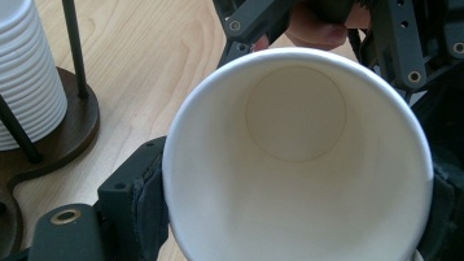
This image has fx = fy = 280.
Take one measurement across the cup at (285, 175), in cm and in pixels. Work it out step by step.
Real span ≈ 7.0 cm
Opposite edges: (163, 175), (432, 175)
Span in pixels = 432 − 163 = 269 px
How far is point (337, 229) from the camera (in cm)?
9.3
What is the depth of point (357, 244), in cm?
8.5
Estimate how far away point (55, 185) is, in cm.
19.3
